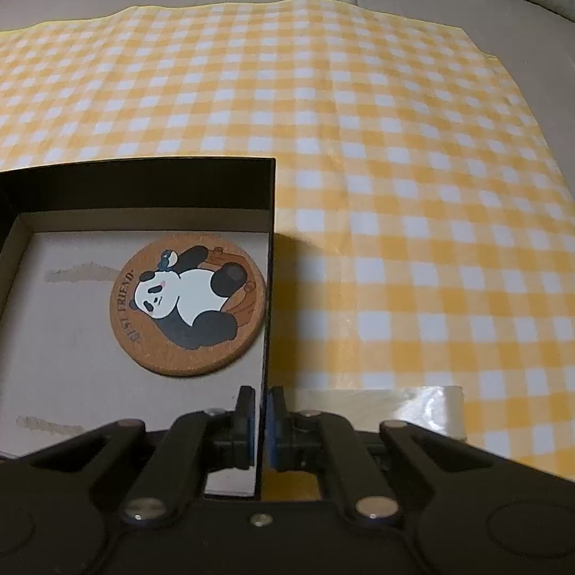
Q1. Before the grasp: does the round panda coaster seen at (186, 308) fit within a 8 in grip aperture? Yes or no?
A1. yes

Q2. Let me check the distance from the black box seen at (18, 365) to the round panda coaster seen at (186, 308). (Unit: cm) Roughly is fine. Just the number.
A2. 13

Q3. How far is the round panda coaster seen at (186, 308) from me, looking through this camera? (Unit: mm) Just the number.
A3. 236

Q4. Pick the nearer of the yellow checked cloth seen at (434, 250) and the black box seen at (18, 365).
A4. black box

